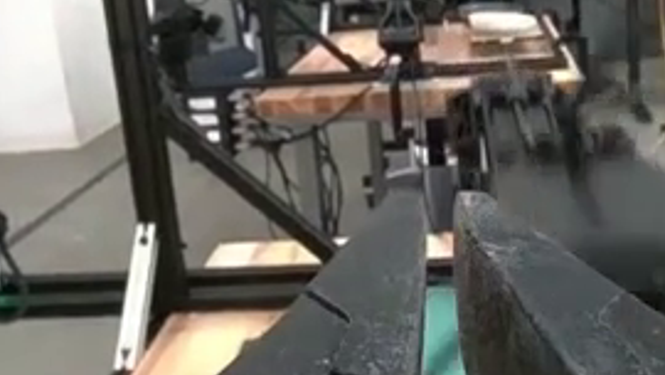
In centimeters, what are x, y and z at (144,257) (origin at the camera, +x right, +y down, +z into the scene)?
(-19.5, 7.1, 86.5)

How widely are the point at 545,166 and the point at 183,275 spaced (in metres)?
0.694

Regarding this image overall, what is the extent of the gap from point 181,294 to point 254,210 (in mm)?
121

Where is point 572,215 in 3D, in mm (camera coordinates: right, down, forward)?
(70, 8, 233)

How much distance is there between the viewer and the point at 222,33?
7.258ft

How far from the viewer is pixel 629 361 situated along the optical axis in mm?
65

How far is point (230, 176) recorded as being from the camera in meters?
0.862

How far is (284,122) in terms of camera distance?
189.0 centimetres

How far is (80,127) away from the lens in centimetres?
448.5

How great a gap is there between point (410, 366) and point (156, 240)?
0.835 m

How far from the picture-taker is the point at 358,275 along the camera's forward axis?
3.22 inches

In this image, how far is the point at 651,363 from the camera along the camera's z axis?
0.064 meters

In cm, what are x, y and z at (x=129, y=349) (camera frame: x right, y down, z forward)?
(-19.7, 15.5, 82.0)

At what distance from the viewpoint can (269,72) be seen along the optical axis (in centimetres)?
211.5

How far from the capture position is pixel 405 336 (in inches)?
2.76
